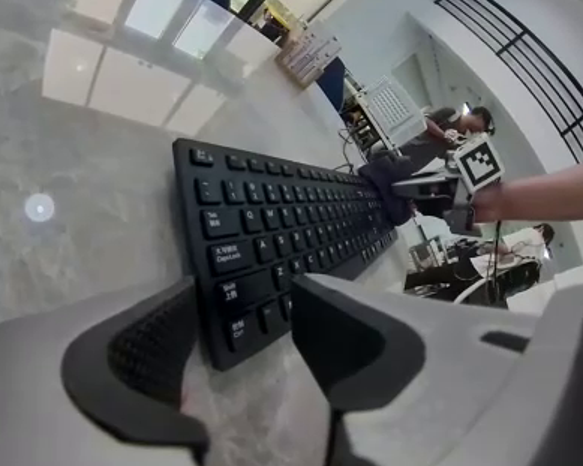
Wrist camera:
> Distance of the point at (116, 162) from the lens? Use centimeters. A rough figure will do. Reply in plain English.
The distance from the camera to the point at (116, 162) is 10 centimeters.
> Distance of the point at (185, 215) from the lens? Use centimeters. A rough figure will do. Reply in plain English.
The distance from the camera to the point at (185, 215) is 11 centimeters.
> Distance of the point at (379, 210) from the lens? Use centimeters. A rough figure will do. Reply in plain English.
The distance from the camera to the point at (379, 210) is 39 centimeters.
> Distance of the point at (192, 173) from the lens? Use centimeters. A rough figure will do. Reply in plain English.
The distance from the camera to the point at (192, 173) is 11 centimeters.
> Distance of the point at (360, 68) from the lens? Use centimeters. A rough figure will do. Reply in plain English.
The distance from the camera to the point at (360, 68) is 368 centimeters.
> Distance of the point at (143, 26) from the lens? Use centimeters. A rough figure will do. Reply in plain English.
The distance from the camera to the point at (143, 26) is 13 centimeters.
